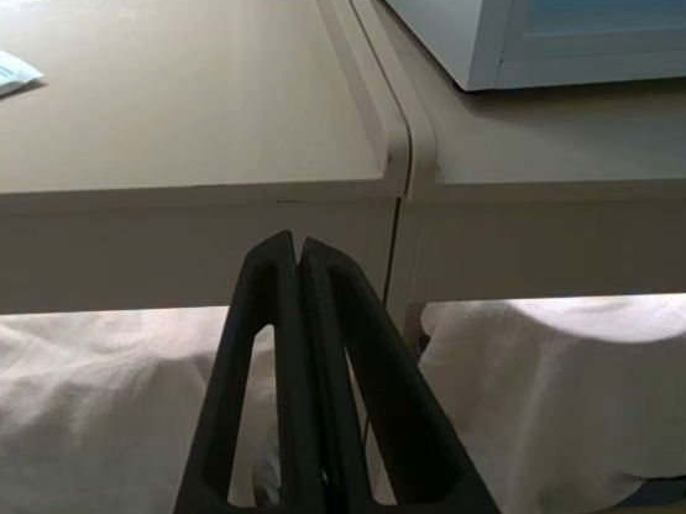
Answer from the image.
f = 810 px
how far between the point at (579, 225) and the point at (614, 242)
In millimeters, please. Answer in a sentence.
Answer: The segment joining the point at (579, 225) and the point at (614, 242) has a length of 33 millimeters.
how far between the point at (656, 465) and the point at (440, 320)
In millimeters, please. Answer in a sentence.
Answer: The segment joining the point at (656, 465) and the point at (440, 320) has a length of 274 millimeters.
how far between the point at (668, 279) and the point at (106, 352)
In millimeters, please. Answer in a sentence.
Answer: The segment joining the point at (668, 279) and the point at (106, 352) has a length of 492 millimeters.
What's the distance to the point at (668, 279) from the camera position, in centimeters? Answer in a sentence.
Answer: From the lens, the point at (668, 279) is about 60.4 centimeters away.
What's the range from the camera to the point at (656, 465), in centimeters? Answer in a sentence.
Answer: Relative to the camera, the point at (656, 465) sits at a depth of 88.7 centimeters.
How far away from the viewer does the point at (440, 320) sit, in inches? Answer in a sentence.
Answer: Looking through the camera, the point at (440, 320) is about 33.7 inches away.
